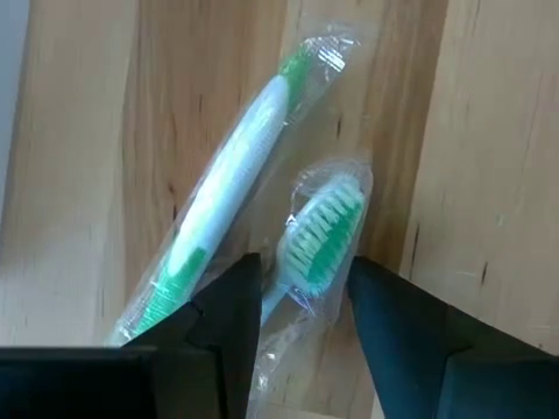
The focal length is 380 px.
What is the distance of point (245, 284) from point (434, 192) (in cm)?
5.7

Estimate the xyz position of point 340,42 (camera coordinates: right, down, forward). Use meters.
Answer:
(0.016, -0.045, 0.102)

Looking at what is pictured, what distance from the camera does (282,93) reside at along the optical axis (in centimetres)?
10.0

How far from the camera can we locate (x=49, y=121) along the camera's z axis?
0.11m

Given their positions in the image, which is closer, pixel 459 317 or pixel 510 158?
pixel 459 317

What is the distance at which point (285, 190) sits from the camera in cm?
10.5

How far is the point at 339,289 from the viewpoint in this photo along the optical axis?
0.10 metres

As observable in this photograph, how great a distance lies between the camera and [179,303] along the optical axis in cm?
10.1

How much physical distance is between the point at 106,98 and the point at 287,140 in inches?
2.09

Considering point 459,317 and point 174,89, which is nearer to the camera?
point 459,317

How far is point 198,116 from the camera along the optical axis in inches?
4.14

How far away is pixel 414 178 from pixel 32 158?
0.359 feet

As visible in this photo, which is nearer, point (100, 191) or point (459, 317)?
point (459, 317)

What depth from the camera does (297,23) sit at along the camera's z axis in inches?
4.04

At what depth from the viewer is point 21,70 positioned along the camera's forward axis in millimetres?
108

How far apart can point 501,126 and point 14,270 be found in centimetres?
14.4

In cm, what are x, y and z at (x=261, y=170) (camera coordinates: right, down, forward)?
(-0.5, -1.1, 10.4)
